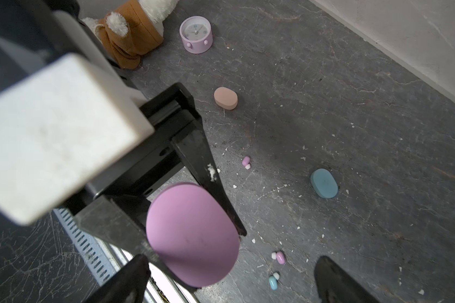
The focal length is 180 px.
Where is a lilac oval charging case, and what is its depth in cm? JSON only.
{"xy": [192, 233], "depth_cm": 10.1}
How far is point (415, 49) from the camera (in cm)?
45.6
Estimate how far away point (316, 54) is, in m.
0.49
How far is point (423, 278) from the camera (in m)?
0.35
